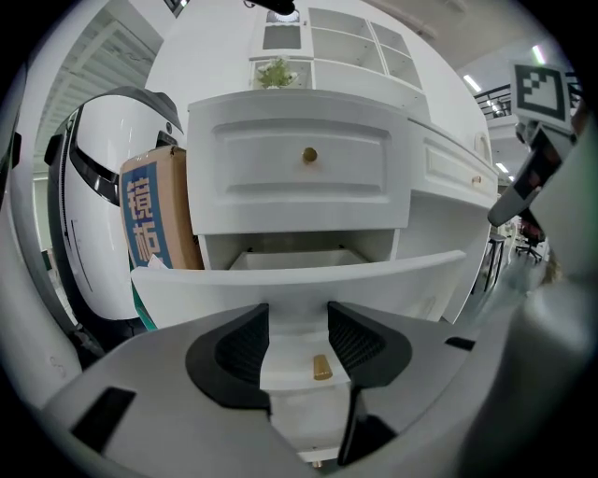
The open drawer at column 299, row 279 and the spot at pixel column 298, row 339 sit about 2.4 inches from each other.
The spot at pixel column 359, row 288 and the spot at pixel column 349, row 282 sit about 0.4 inches from each other.
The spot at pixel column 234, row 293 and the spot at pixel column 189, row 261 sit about 7.4 inches from each other.
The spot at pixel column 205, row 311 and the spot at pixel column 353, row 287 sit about 5.0 inches from each other.
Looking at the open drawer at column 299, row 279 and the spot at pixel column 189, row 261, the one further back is the spot at pixel column 189, row 261.
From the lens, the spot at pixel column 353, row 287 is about 4.1 inches away.
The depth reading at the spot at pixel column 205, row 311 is 4.0 inches.
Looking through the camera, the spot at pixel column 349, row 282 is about 4.1 inches away.
